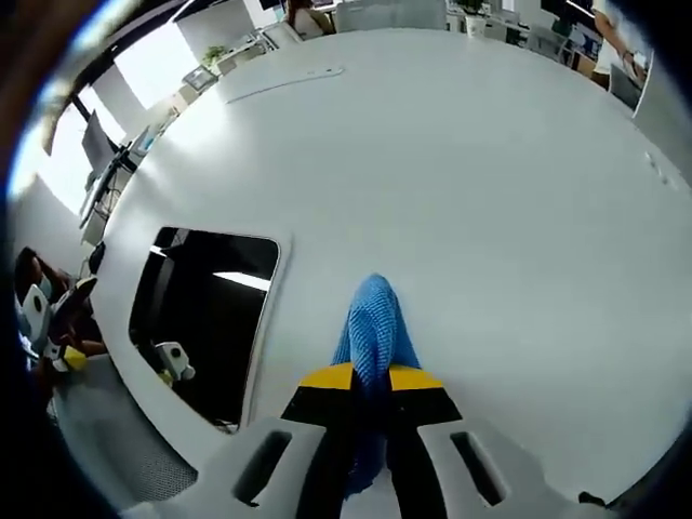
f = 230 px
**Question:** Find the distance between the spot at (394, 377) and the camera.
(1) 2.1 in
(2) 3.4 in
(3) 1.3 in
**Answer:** 2

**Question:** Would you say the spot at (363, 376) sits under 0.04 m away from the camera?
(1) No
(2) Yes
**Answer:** 1

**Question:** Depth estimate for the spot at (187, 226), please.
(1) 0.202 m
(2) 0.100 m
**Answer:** 1

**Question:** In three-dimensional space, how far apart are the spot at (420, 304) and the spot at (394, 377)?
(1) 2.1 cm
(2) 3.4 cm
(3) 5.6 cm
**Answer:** 3

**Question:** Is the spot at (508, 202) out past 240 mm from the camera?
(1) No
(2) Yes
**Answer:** 1

